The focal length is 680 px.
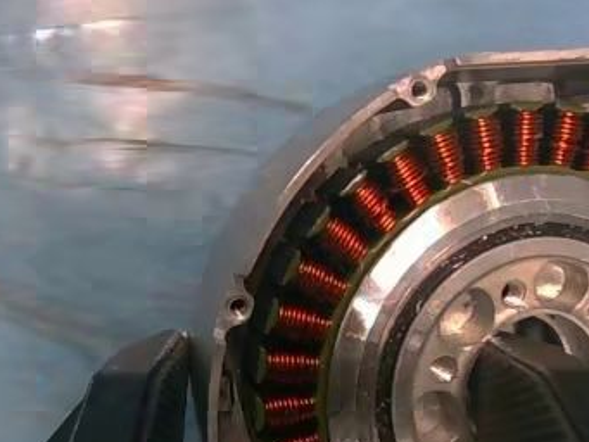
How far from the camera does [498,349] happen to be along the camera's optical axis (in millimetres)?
94

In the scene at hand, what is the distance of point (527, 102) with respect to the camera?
105 mm

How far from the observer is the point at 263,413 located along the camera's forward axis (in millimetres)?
97

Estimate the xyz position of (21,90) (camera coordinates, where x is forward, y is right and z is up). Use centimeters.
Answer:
(12.3, -5.0, 2.4)

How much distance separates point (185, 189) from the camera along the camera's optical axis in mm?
130

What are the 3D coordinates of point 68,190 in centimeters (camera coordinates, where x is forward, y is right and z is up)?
(12.4, -4.2, 0.5)

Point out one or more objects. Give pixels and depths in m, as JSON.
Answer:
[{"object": "housing", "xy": [282, 242], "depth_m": 0.098}]

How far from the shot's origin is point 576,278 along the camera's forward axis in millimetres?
103

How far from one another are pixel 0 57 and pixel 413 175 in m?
0.077

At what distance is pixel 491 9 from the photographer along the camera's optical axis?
153 mm

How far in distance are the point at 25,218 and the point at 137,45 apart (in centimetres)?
3.9

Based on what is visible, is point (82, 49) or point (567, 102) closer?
point (567, 102)

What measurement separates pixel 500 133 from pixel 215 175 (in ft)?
0.179

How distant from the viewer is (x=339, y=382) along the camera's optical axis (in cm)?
9.7

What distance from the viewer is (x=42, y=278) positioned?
0.122m

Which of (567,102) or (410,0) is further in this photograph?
(410,0)

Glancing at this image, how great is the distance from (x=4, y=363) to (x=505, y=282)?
0.087 metres

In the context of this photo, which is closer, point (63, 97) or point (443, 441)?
point (443, 441)
